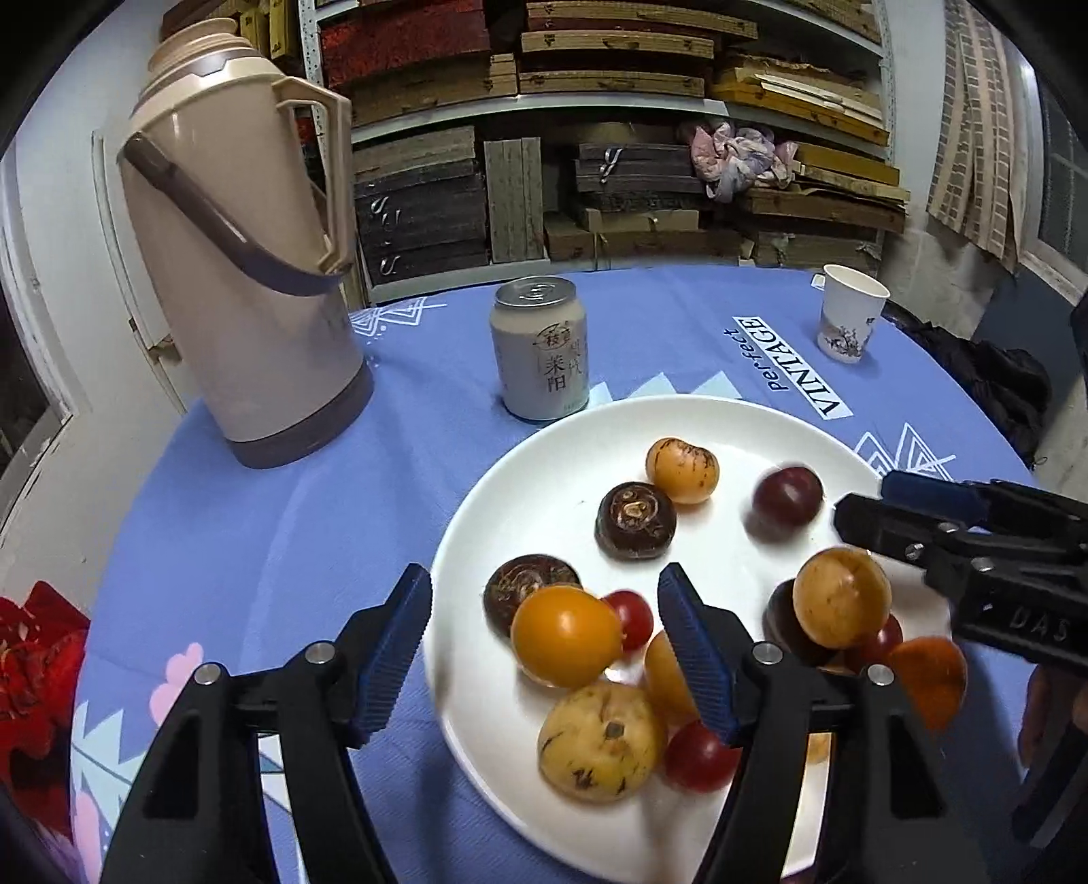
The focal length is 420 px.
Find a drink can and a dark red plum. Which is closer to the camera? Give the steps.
Drink can: pixel (541, 358), depth ≈ 26.0 cm
Dark red plum: pixel (787, 502), depth ≈ 18.2 cm
Comparison: 18.2 < 26.0
Closer to the camera: dark red plum
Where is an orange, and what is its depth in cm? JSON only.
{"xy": [566, 636], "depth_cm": 13.1}
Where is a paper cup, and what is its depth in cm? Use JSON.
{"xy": [851, 324], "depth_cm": 30.4}
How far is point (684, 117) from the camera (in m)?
0.923
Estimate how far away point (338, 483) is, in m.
0.273
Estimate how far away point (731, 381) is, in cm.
31.8
